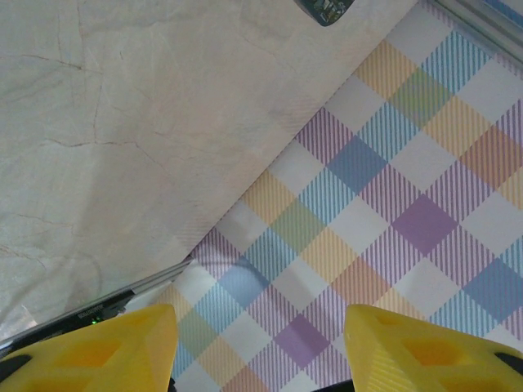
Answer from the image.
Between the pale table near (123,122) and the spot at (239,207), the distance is 0.510 m.
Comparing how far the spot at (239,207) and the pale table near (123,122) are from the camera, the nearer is the pale table near (123,122).
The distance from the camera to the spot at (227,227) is 0.719 m.
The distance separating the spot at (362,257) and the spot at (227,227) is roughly 0.295 m.
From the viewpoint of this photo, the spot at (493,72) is 0.594 m away.
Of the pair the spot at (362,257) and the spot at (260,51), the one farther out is the spot at (362,257).
